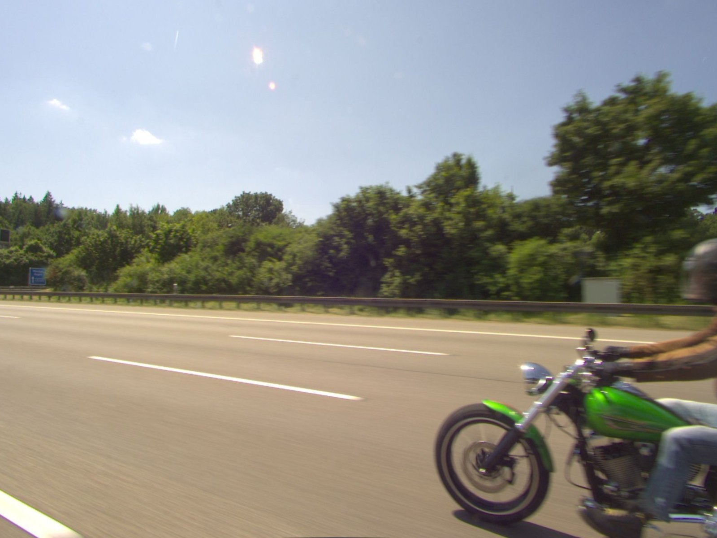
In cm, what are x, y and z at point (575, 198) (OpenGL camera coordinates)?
(1169, 363, -2457)

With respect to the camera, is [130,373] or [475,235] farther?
[475,235]

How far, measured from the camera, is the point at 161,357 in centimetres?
832

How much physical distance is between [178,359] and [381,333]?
5610 millimetres

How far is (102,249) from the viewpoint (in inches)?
1574

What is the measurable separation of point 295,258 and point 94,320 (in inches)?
538

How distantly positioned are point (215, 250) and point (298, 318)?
61.2ft

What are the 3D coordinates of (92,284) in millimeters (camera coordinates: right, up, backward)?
(-23777, -1319, -37956)

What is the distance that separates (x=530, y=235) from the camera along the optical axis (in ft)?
72.7

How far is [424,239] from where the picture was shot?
22640 mm

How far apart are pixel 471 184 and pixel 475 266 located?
17.7 ft

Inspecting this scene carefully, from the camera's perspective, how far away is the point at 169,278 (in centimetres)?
3279

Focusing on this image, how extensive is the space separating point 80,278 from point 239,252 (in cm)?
1851

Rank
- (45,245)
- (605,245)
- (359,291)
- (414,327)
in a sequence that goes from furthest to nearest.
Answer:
(45,245) → (359,291) → (605,245) → (414,327)

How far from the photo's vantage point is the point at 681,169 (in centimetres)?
1872

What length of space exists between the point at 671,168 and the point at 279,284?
2062 cm

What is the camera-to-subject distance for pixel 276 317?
1731 centimetres

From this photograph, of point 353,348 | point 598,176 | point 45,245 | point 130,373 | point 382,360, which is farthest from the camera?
point 45,245

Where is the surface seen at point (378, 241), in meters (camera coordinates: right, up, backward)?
(1.11, 1.50, -25.24)

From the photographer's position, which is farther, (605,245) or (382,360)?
(605,245)

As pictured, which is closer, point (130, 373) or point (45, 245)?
point (130, 373)

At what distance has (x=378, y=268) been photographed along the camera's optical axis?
26096mm

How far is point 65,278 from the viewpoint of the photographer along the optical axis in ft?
134
